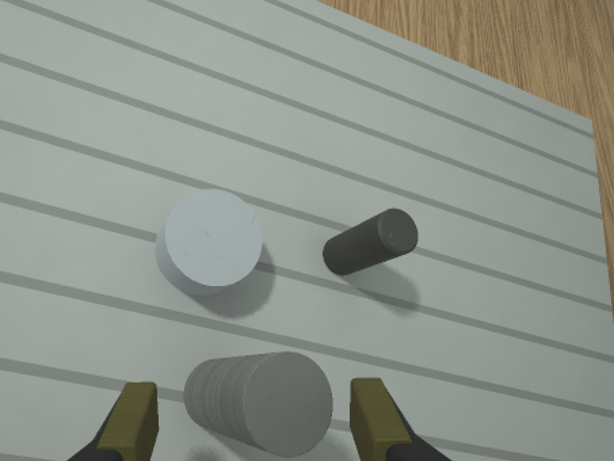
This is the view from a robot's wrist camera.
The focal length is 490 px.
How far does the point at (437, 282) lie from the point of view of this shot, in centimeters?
27.7
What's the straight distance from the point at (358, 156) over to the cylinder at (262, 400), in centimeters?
16.8
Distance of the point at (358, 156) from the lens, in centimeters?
27.7
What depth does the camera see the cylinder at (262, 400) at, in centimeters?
14.0
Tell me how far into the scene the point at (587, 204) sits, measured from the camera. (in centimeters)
35.0
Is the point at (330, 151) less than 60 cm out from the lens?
yes
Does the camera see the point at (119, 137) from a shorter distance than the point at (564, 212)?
yes
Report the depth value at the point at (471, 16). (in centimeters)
35.8
